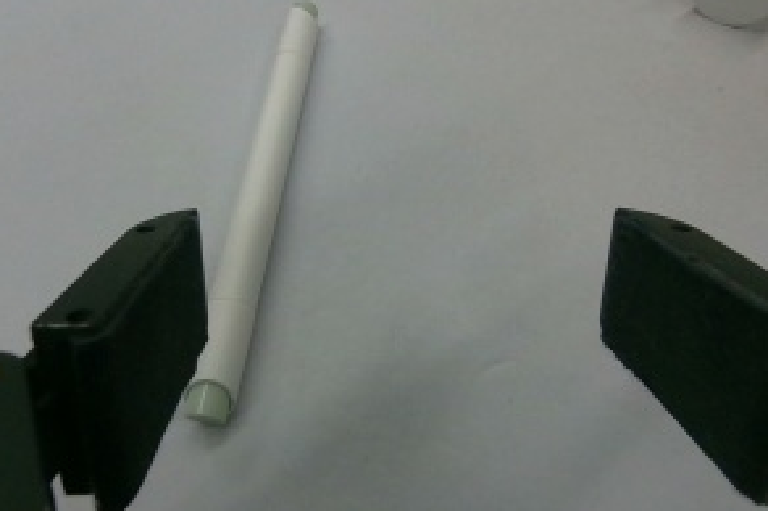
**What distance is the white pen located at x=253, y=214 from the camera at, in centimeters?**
16.6

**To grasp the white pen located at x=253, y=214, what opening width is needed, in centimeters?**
1.3

